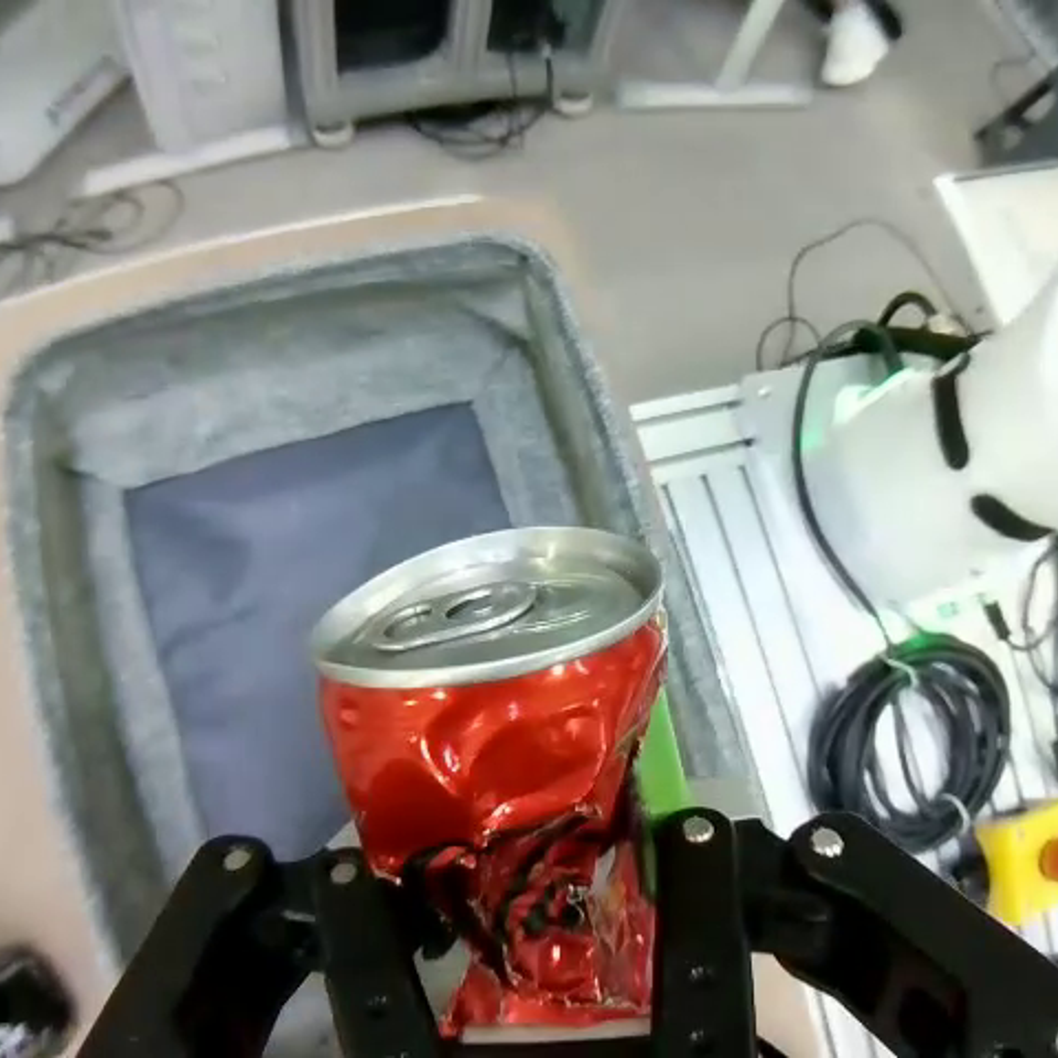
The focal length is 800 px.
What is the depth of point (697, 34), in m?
1.579
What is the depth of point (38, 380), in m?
0.256
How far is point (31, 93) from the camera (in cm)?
120.0
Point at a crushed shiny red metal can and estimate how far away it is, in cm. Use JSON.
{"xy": [492, 770], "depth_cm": 11.2}
